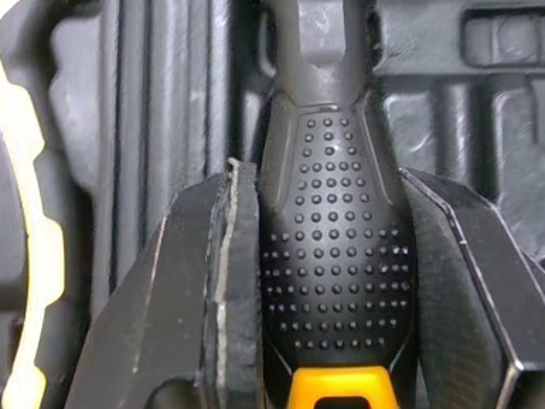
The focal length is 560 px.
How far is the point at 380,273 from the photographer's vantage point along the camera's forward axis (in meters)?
0.076

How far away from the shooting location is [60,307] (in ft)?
0.342

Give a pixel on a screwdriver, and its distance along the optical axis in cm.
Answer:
(322, 51), 8.4 cm

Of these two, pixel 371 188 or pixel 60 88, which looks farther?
pixel 60 88

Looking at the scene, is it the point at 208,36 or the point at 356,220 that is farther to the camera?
the point at 208,36

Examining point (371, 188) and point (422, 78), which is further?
point (422, 78)

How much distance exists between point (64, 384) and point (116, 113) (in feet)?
0.163

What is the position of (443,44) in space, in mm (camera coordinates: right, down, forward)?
(36, -34, 114)

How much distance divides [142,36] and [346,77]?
43 millimetres

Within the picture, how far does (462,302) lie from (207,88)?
6.1 cm

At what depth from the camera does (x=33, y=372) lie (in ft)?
0.336

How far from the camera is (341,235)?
0.253 feet

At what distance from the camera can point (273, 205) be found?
3.13 inches

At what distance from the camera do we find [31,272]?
106 mm

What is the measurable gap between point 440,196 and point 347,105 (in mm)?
19

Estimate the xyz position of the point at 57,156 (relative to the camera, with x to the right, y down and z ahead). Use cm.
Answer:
(-4.1, -0.9, 10.7)

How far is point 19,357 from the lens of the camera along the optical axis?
105mm

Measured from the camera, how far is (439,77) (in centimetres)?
11.2
